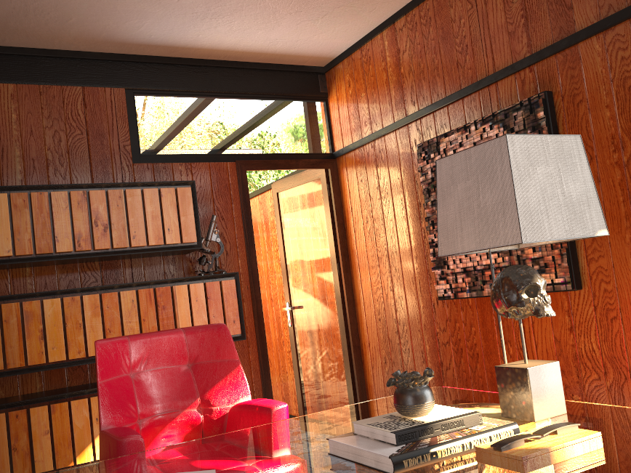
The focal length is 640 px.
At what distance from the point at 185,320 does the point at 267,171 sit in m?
9.72

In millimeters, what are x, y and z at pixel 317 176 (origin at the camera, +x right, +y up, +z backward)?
(12, 420, -4559)

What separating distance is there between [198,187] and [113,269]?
720mm

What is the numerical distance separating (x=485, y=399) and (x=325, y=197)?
262 centimetres

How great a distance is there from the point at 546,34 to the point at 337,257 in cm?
208

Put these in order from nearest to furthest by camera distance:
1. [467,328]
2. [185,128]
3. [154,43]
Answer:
[467,328] < [154,43] < [185,128]

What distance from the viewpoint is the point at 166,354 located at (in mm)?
2684

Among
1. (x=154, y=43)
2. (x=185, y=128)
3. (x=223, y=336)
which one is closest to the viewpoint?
(x=223, y=336)

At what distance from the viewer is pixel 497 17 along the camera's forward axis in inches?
122

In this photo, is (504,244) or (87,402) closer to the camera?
(504,244)

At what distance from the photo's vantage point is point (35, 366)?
3.14m

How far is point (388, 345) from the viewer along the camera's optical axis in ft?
13.3

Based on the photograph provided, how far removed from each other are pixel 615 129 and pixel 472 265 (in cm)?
96

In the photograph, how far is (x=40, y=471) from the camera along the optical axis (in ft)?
10.0

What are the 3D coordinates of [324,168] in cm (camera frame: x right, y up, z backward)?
(6, 46, -442)

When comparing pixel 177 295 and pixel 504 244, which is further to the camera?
pixel 177 295

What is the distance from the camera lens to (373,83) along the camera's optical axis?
4.02 metres

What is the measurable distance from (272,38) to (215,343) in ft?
6.70

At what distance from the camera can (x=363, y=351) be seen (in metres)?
4.32

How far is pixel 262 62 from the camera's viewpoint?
168 inches

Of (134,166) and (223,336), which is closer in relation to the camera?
(223,336)

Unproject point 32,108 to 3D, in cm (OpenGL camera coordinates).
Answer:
(-157, 71, -357)

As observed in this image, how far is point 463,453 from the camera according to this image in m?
1.44
